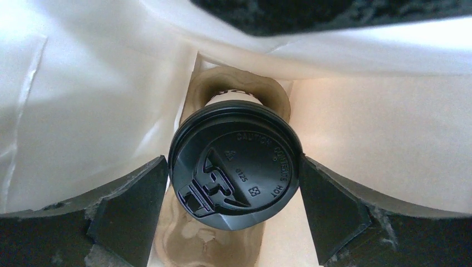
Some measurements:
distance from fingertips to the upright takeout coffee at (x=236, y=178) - 1.5 centimeters
